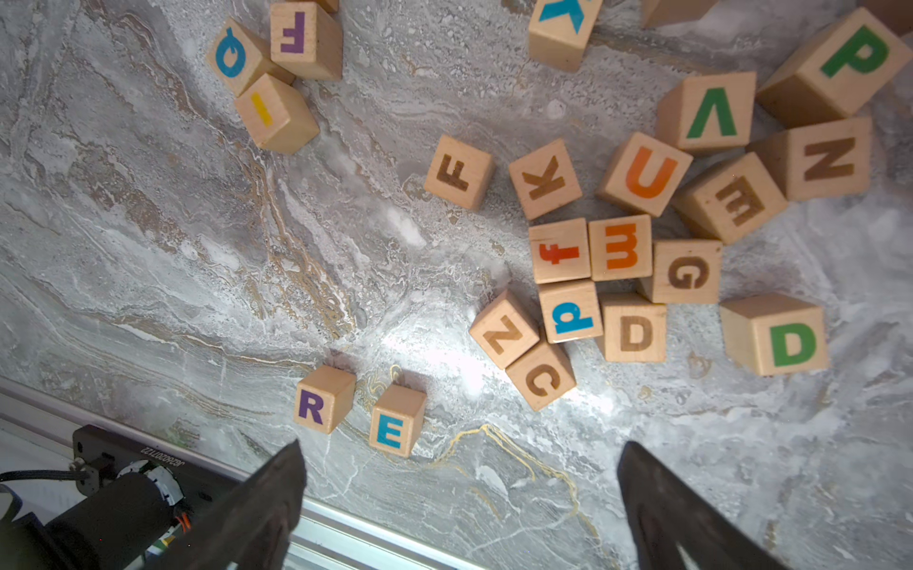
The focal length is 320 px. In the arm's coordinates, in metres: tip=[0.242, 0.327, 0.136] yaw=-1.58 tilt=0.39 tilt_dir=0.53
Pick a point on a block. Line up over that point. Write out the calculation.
Block: at (775, 339)
Spot straight below the gripper: (491, 351)
Gap right in the image ~ 0.139 m
Gap up in the image ~ 0.015 m
Image right, in the arm's axes = (cos(yaw), sin(yaw)) = (cos(-1.58), sin(-1.58)) = (-0.009, -1.000)
Image up, in the arm's axes = (-sin(yaw), cos(yaw)) = (1.000, -0.009)
Move = gap right * image right + gap up * image up = 0.139 * (-0.009, -1.000) + 0.015 * (1.000, -0.009) = (0.014, -0.139) m
Target = tip + move = (0.242, 0.327) + (0.014, -0.139) = (0.256, 0.188) m
Distance to move = sqrt(0.014**2 + (-0.139)**2) = 0.140 m
Lined up to begin with (within 0.02 m)? 0.140 >= 0.02, so no
